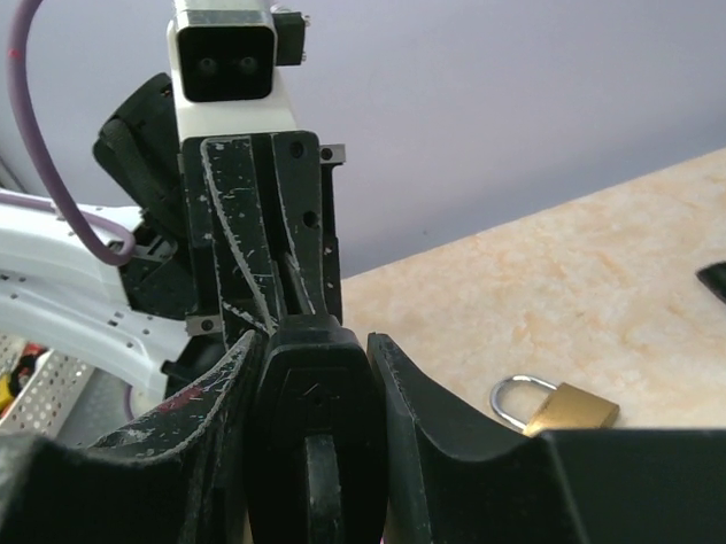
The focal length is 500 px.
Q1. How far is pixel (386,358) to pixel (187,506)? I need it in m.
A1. 0.066 m

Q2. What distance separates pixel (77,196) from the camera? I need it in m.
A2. 0.663 m

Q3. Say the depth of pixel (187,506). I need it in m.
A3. 0.060 m

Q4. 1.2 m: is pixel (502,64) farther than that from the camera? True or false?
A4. false

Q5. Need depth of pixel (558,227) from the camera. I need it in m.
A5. 0.654 m

